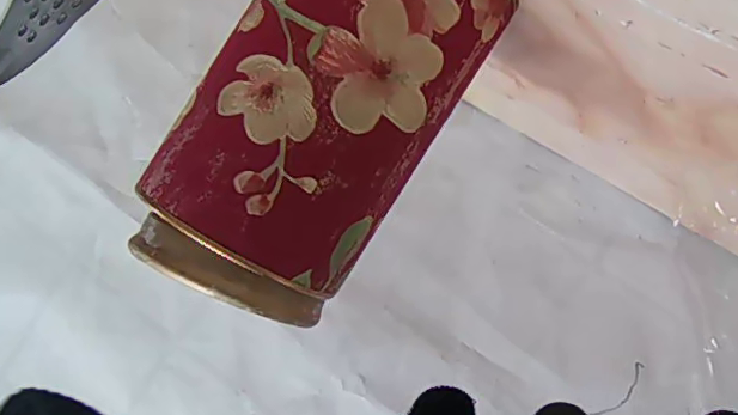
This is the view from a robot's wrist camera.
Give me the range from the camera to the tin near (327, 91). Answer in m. 0.294 meters
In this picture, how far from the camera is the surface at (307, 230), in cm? 29.5 centimeters
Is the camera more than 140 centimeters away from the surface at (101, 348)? nope
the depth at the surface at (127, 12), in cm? 66.3 centimeters
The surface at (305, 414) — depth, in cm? 50.9 centimeters
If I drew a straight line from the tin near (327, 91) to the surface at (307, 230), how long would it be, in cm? 5.9 centimeters
